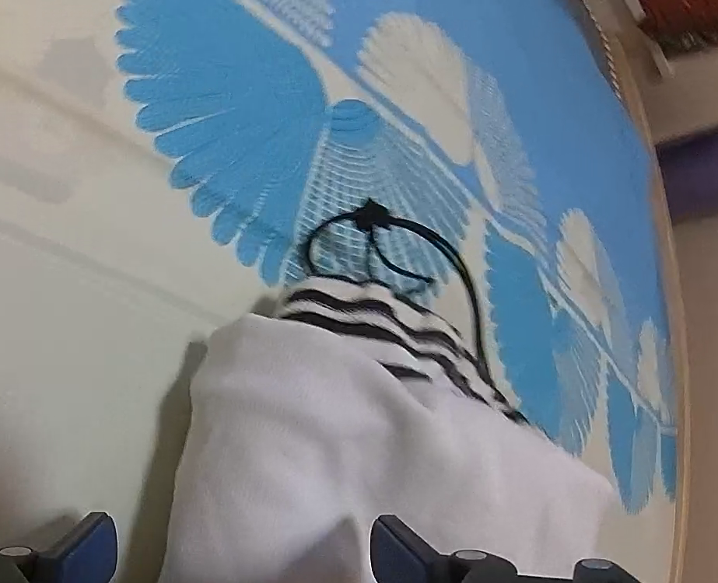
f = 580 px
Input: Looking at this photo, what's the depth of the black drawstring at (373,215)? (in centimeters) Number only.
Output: 31.9
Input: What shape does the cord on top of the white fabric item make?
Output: The cord makes a rounded loop.
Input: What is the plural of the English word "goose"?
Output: The plural of "goose" is "geese".
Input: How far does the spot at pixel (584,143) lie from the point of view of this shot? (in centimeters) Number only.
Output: 72.1
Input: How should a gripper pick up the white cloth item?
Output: Pinch a fold of fabric gently
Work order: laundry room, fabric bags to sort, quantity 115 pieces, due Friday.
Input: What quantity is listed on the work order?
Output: The work order lists 115 pieces.
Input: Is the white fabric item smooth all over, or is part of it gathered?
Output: Partly gathered
